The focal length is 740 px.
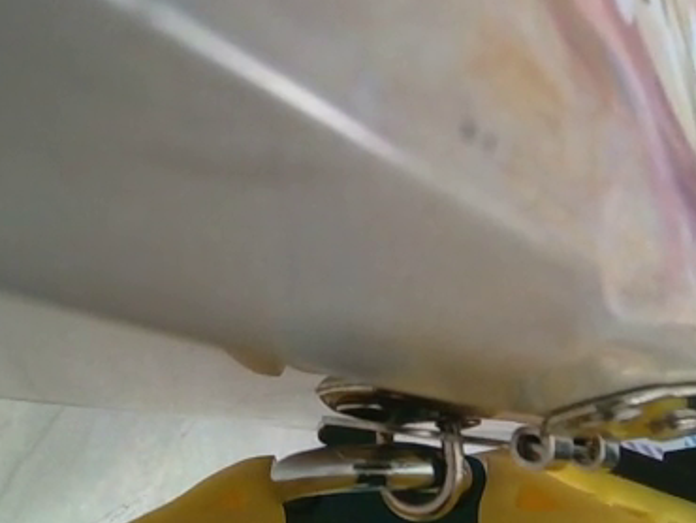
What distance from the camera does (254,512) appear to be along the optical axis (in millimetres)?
79

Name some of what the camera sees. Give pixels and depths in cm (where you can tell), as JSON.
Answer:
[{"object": "padlock", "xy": [418, 490], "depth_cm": 8.3}, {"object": "hasp", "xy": [392, 405]}]

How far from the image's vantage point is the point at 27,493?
0.561 ft

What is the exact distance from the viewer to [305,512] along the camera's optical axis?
7.8cm

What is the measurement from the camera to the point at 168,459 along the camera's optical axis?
8.20 inches

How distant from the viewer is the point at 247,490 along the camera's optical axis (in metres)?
0.084

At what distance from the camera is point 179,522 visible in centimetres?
7.7

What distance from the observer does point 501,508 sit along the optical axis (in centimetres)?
7.9

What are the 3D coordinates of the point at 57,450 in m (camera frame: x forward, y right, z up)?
(0.176, -0.068, -0.044)

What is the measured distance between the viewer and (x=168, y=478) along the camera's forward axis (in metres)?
0.209
